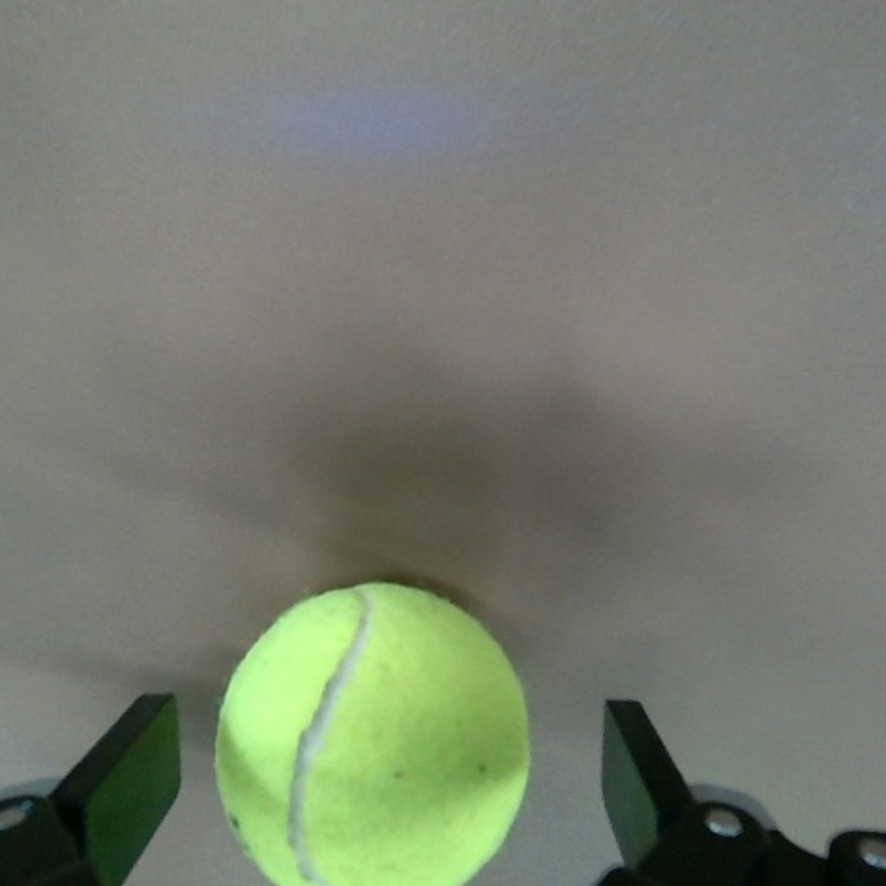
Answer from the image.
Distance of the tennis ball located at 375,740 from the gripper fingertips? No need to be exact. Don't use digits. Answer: Twenty millimetres.
